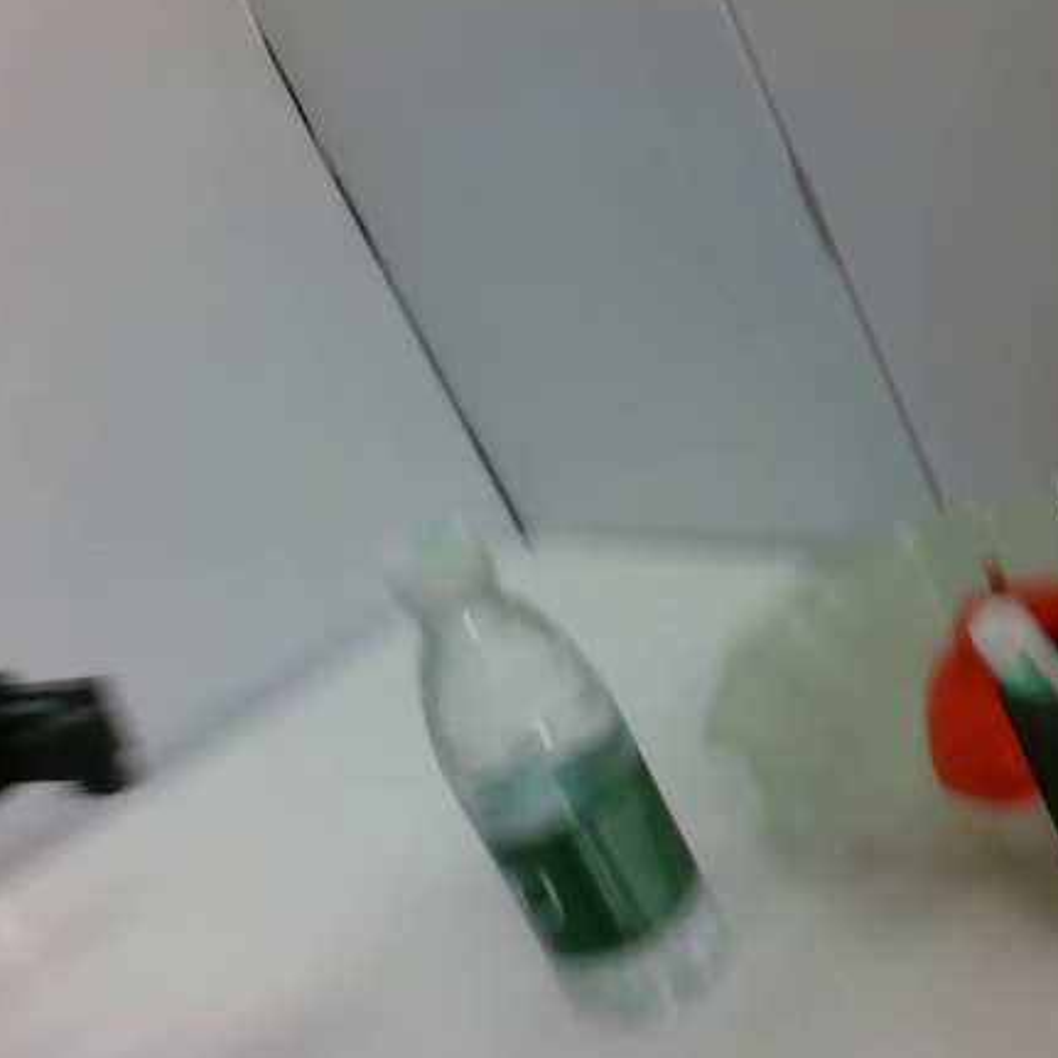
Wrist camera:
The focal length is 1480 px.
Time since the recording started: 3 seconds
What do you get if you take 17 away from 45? Taking 17 away from 45 leaves 28.
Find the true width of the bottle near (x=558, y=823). 5.8 cm
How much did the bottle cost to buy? The photo can't tell me that.
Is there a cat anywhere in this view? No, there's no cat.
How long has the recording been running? 3 seconds
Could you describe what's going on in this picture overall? A clear plastic bottle with a green label stands on a white surface in front of pale grey panels, and the view is tilted and a bit blurry. To the right are a pale greenish, crumpled-looking item and something bright red, partly cut off by the edge. Dark parts, probably of the gripper, poke in from the left and right sides.
